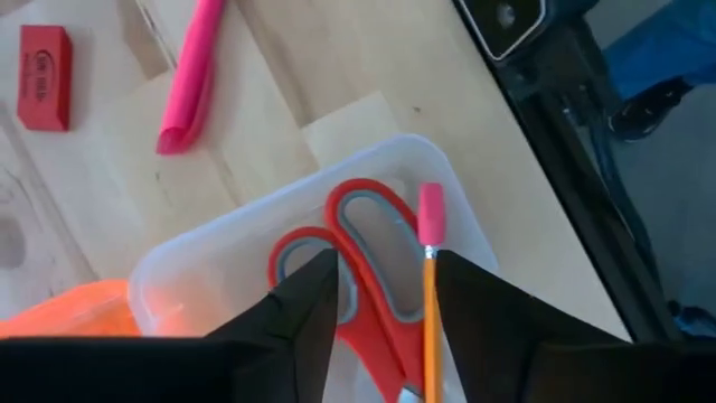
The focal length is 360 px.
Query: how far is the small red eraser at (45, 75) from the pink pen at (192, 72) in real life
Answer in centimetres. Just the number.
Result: 7.4
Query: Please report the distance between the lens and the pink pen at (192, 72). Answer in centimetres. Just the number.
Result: 16.2
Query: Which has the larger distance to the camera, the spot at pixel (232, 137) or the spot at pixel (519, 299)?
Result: spot at pixel (232, 137)
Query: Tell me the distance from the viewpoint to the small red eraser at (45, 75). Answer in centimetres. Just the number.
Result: 16.9
